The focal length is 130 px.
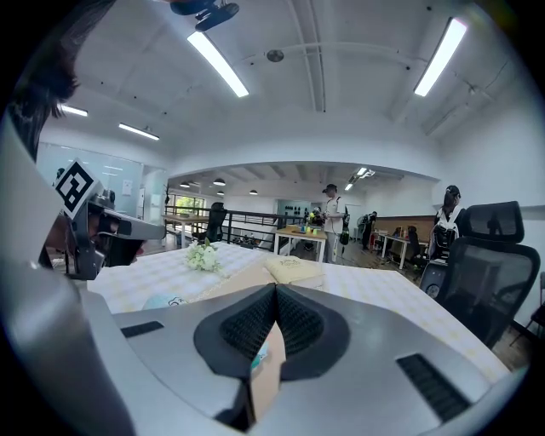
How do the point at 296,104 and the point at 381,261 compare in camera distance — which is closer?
the point at 296,104

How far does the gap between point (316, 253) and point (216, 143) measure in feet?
14.110

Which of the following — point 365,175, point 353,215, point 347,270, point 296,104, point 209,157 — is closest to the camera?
point 347,270

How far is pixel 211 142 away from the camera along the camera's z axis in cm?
328.9

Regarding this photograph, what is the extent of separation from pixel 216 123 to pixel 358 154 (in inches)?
156.53

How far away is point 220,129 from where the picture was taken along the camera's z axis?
10.259ft

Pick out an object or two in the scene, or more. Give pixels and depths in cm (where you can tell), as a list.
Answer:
- flowers (202,255): 45.3 cm
- pouch (162,301)

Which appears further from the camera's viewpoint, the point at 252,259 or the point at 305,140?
the point at 305,140

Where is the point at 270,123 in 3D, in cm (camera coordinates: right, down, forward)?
(-13.8, -242.7, 274.9)

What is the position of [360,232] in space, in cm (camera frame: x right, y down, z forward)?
(356.8, 49.3, 483.0)

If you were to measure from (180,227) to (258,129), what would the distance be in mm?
3832

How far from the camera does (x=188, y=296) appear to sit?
0.284 m

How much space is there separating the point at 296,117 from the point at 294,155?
3.227 feet

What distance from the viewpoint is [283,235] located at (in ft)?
6.424

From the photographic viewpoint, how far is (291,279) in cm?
38.8

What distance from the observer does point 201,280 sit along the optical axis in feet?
1.249

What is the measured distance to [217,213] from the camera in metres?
2.444

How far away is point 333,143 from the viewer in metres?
2.428
